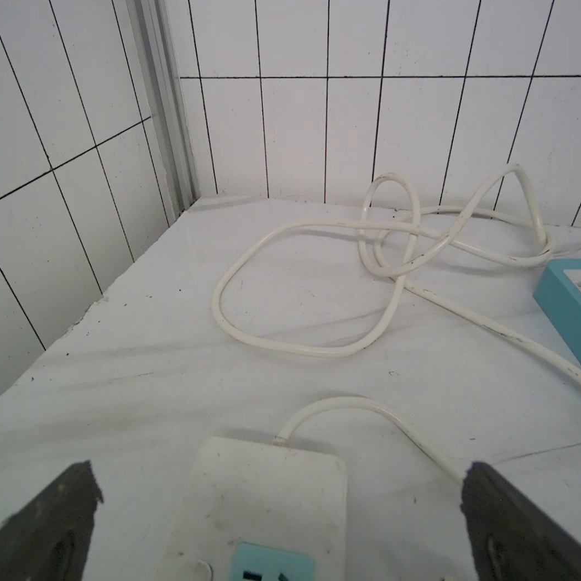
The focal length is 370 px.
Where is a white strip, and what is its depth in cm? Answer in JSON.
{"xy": [236, 509], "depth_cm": 16.3}
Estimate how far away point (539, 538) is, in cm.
6.9
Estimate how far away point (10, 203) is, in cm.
30.5
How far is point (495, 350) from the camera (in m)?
0.26
